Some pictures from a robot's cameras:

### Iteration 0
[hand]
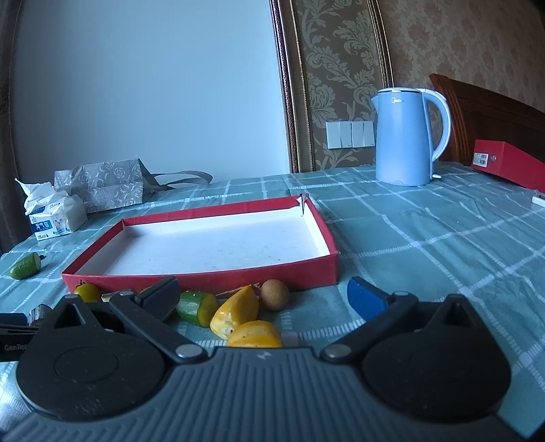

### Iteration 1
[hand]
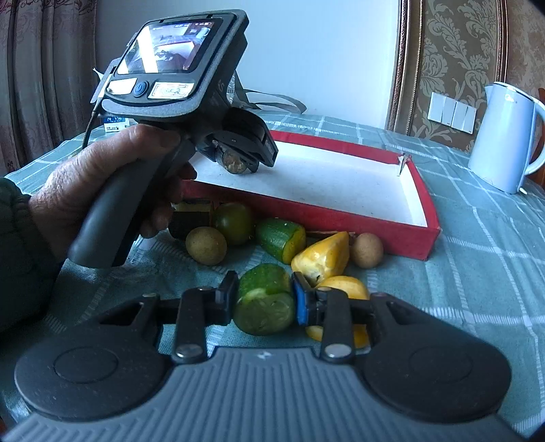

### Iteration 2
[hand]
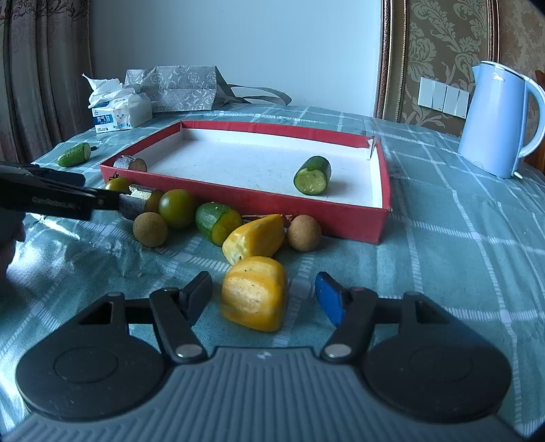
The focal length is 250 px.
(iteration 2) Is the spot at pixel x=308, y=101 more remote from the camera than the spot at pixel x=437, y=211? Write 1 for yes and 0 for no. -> 1
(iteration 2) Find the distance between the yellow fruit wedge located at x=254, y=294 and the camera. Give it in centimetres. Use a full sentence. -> As far as I can tell, the yellow fruit wedge located at x=254, y=294 is 13.4 centimeters from the camera.
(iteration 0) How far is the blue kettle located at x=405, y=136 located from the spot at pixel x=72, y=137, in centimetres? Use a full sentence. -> In the real scene, the blue kettle located at x=405, y=136 and the spot at pixel x=72, y=137 are separated by 114.9 centimeters, point to point.
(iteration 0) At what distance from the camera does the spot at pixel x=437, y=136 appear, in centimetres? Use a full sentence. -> Relative to the camera, the spot at pixel x=437, y=136 sits at a depth of 80.6 centimeters.
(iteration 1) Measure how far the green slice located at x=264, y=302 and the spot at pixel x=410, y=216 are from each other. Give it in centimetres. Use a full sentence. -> Going straight from the green slice located at x=264, y=302 to the spot at pixel x=410, y=216 covers 21.9 centimeters.
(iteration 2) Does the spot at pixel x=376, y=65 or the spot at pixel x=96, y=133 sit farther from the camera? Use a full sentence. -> For the spot at pixel x=376, y=65 versus the spot at pixel x=96, y=133, the deeper object is the spot at pixel x=376, y=65.
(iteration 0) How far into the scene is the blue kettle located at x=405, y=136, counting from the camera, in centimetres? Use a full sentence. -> The estimated depth of the blue kettle located at x=405, y=136 from the camera is 50.1 centimeters.
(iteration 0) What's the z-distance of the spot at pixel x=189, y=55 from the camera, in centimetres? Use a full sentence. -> The spot at pixel x=189, y=55 lies at roughly 72.1 centimeters from the camera.
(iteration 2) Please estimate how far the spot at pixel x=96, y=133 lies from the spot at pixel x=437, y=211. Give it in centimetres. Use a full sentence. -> The segment joining the spot at pixel x=96, y=133 and the spot at pixel x=437, y=211 has a length of 72.1 centimeters.
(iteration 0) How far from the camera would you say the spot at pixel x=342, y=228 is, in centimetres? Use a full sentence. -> Looking through the camera, the spot at pixel x=342, y=228 is about 35.7 centimeters away.
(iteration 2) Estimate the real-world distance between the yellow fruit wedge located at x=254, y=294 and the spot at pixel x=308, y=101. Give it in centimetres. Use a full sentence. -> The straight-line distance between the yellow fruit wedge located at x=254, y=294 and the spot at pixel x=308, y=101 is 76.9 centimeters.
